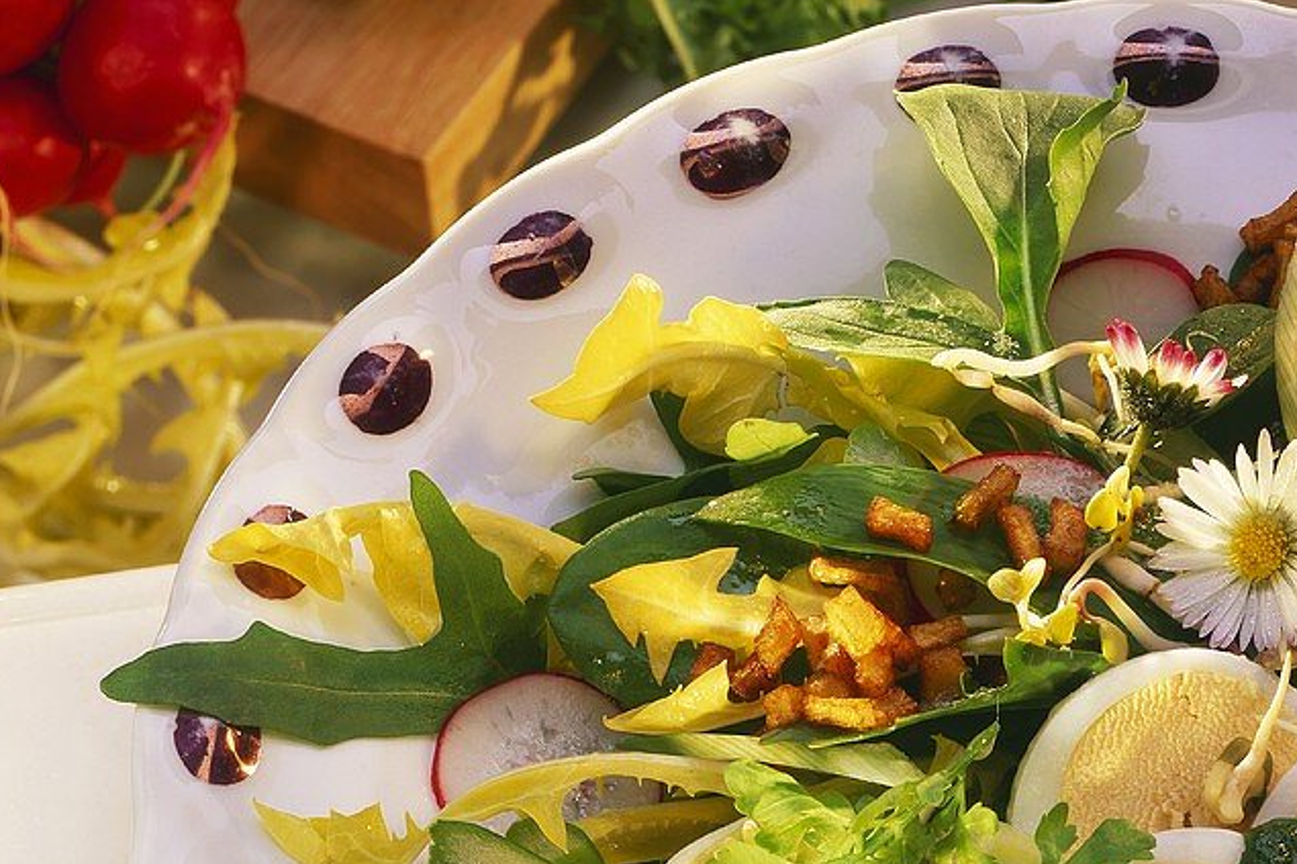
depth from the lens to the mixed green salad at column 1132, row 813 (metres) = 0.42
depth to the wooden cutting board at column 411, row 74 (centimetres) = 58
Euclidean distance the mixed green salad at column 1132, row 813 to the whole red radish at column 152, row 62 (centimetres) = 22
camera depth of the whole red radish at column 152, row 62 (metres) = 0.52
